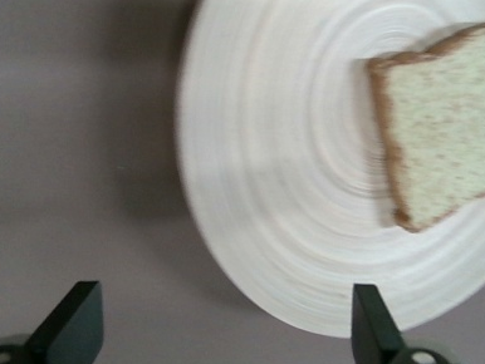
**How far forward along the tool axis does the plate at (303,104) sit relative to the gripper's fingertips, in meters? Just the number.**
0.126

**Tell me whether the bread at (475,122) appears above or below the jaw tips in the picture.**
above

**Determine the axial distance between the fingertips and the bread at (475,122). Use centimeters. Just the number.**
16.0

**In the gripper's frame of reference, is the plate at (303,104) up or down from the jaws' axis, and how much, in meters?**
up by 0.068

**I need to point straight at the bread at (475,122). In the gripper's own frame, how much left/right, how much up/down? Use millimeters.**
right by 154 and up by 56

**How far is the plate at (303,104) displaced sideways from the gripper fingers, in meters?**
right by 0.037

